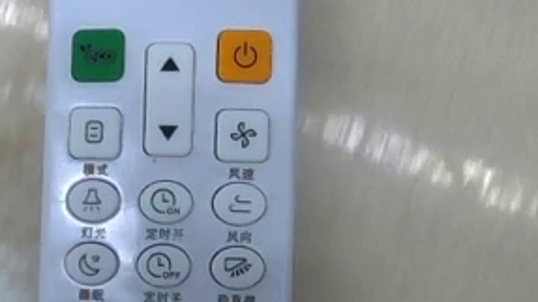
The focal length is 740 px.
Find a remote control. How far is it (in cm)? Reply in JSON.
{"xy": [165, 284], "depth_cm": 13.2}
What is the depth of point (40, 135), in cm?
16.4
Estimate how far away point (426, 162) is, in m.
0.162
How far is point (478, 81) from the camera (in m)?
0.159
